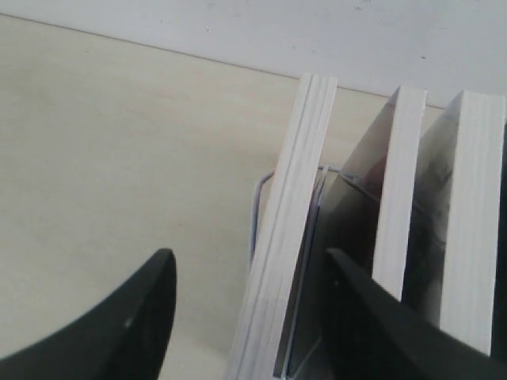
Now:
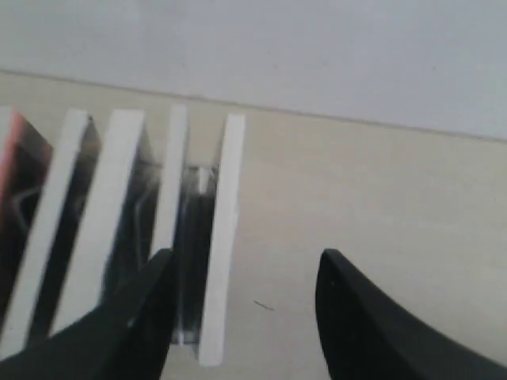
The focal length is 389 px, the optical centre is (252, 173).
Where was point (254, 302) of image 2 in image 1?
out of view
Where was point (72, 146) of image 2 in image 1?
[412, 132]
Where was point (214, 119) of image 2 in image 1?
hidden
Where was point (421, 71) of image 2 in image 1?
out of view
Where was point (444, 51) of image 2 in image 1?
out of view
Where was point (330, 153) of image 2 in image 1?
out of view
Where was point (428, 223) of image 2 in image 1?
out of view
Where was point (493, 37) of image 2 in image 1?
out of view
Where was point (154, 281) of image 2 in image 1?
on the gripper
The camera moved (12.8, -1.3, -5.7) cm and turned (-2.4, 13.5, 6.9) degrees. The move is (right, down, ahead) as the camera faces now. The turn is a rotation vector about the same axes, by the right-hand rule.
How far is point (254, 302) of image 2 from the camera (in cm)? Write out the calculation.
Same point in image 1: out of view, so can't triangulate
Depth by eye ~ 40.1 cm
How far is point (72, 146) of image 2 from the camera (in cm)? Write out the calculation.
Same point in image 1: (412, 132)
Lens distortion: small
Without the rotation = (412, 132) rotated by (2.4, -13.5, -6.9) degrees = (307, 106)
Disparity in x = 307 - 72 = 235 px
Pixels from centre = 307 - 252 = 55 px
Depth = (focal length * move right - pixels from centre * move ahead) / disparity = (389 * 12.8 - 55 * (-5.7)) / 235 = (4979.2 - (-313.5)) / 235 = 5292.7 / 235 = 22.5 cm
